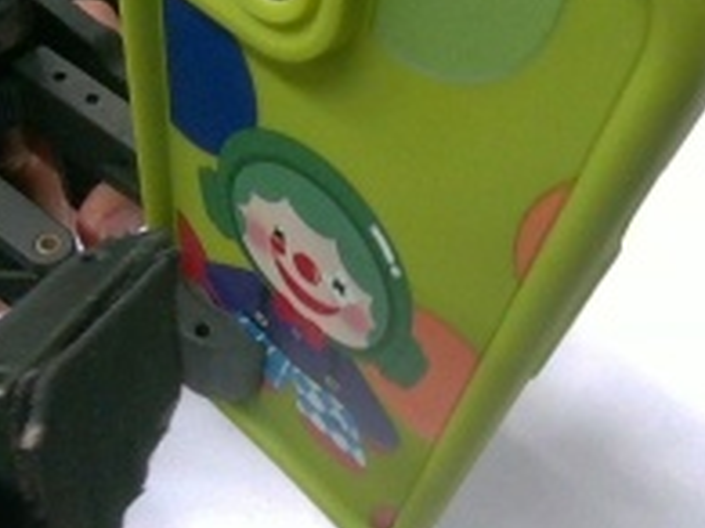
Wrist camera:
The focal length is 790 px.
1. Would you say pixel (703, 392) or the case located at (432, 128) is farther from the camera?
Pixel (703, 392)
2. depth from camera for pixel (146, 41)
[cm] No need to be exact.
9 centimeters
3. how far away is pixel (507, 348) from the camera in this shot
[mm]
80 millimeters
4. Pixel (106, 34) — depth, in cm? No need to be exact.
19 centimeters
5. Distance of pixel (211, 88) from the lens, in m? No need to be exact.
0.09 meters
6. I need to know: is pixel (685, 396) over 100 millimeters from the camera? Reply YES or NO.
YES
